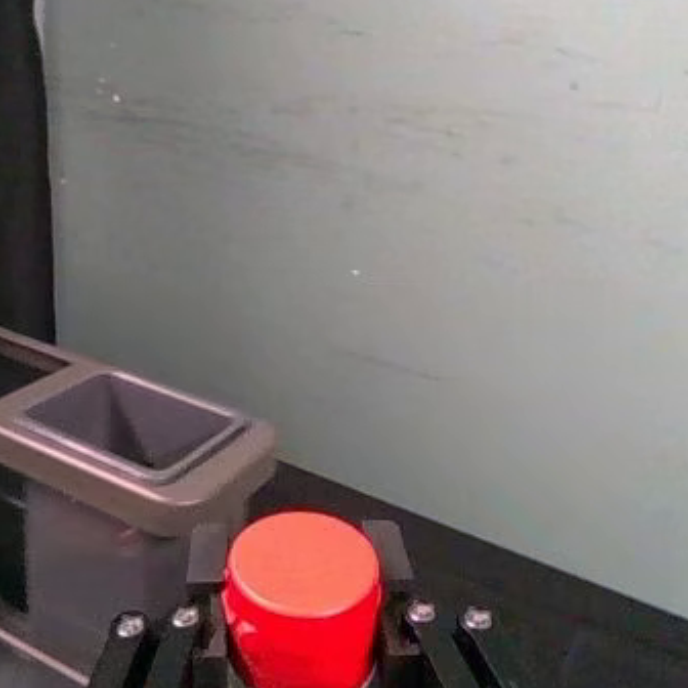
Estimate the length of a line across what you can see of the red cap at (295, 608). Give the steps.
Physical size ≈ 2.6 cm
Edge pixels: (223, 600), (380, 619)
Size in pixels = √((380 - 223)² + (619 - 600)²) = 158 px
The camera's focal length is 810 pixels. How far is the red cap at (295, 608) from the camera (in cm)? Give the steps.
Depth = focal length × physical size / size in pixels = 810 × 2.6 / 158 = 13.3 cm
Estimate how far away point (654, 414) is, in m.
0.703
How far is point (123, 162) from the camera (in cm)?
96.1
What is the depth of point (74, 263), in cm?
104.6
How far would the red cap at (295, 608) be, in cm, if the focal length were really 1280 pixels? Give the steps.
Depth = focal length × physical size / size in pixels = 1280 × 2.6 / 158 = 21.1 cm
